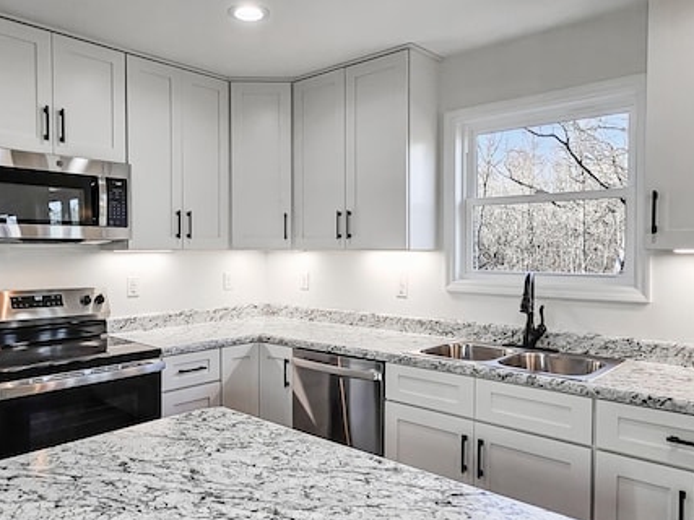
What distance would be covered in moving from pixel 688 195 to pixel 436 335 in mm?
1367

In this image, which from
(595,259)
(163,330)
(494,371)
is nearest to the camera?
(494,371)

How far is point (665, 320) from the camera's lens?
2419mm

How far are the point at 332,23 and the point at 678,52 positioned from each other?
4.43 ft

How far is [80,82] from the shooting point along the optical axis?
103 inches

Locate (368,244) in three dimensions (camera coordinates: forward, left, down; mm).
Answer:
(3003, -107, -82)

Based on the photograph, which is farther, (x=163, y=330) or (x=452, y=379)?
(x=163, y=330)

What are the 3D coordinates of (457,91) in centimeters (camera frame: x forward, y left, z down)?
(301, -57, -88)

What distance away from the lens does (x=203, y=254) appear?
352 centimetres

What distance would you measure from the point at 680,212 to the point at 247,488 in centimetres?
181

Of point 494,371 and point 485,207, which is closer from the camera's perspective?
point 494,371

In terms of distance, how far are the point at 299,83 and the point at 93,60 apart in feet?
3.77

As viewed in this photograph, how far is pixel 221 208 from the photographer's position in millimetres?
3269

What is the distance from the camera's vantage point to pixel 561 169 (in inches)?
110

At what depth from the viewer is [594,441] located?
2.01m

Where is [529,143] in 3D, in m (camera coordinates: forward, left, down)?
(2.90, -0.91, -0.58)

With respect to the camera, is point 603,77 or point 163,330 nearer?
point 603,77

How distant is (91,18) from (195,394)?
1.82 metres

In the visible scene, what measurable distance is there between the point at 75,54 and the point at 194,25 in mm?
602

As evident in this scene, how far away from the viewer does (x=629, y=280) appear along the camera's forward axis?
2.56 m

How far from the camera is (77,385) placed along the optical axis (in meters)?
2.26

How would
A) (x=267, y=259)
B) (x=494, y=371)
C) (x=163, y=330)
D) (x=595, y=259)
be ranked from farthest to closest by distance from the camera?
(x=267, y=259) → (x=163, y=330) → (x=595, y=259) → (x=494, y=371)

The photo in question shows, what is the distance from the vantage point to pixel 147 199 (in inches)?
114
